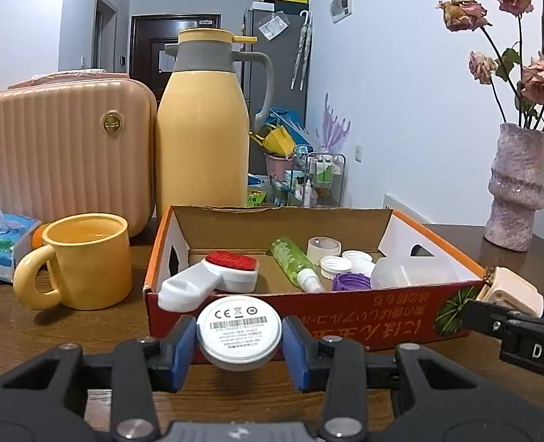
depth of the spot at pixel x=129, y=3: 3.82 m
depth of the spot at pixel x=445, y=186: 1.18 m
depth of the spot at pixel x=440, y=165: 1.21 m
